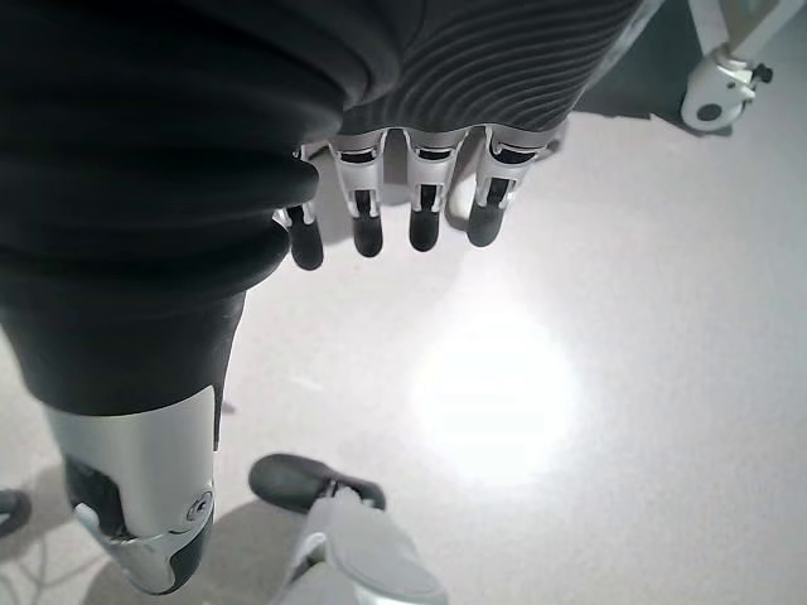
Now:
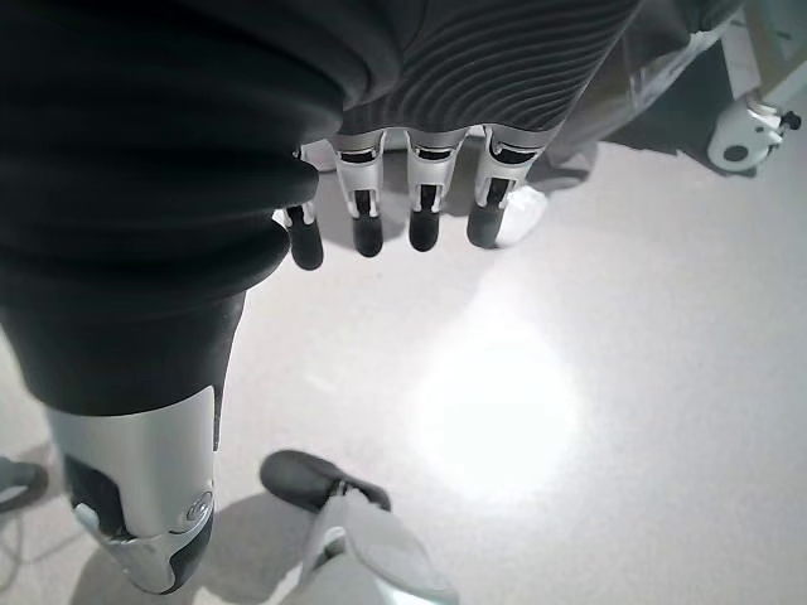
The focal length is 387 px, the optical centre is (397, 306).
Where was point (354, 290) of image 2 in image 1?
[332, 284]
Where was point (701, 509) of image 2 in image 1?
[700, 476]
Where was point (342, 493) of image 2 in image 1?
[332, 494]
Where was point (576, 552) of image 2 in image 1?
[578, 530]
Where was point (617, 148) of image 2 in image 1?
[589, 116]
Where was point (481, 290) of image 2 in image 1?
[462, 274]
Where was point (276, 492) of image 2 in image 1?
[267, 497]
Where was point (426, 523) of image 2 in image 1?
[424, 515]
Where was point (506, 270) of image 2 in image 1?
[490, 253]
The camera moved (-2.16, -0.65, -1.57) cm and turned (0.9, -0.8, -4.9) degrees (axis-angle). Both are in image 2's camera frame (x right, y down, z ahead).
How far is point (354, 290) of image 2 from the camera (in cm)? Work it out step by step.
In image 1: (332, 284)
Lens distortion: small
Corrected for the turn = (332, 284) rotated by (-0.9, 0.8, 4.9) degrees = (339, 285)
Shift in x = 339 - 354 = -15 px
Pixels from centre = 339 - 397 = -58 px
Depth = (focal length × move right - pixels from centre × move ahead) / shift = (387 × (-2.16) - (-58) × (-1.57)) / (-15) = (-835.92 - 91.06) / (-15) = -926.98 / (-15) = 61.8 cm
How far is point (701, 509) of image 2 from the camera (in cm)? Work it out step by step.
In image 1: (700, 476)
Lens distortion: small
Corrected for the turn = (700, 476) rotated by (-0.9, 0.8, 4.9) degrees = (695, 511)
Shift in x = 695 - 701 = -6 px, too small to triangulate
Depth by eye ≈ 56.1 cm
